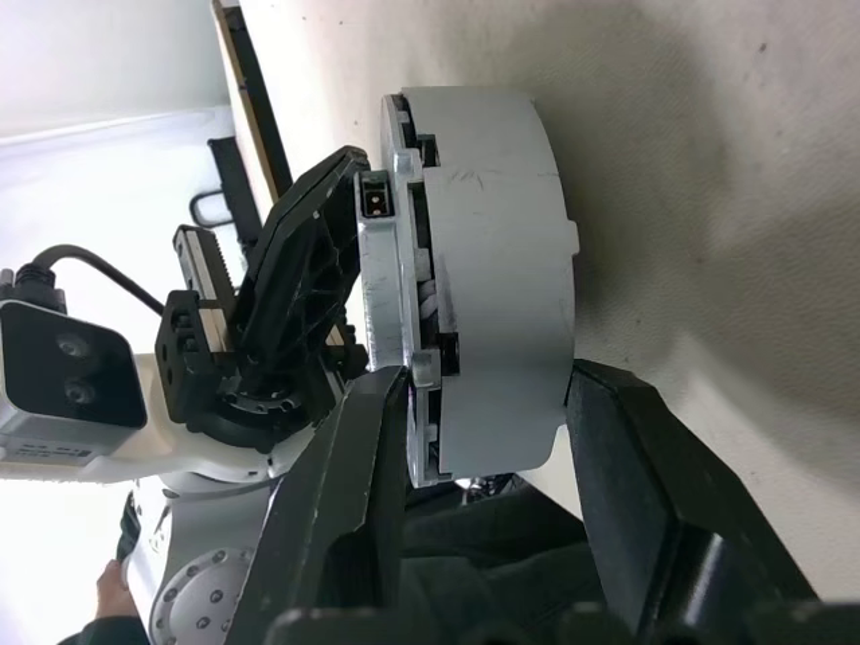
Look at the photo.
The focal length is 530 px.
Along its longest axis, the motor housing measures 7.8 cm.
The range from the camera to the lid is 10.2 cm.
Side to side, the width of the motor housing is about 3.9 cm.
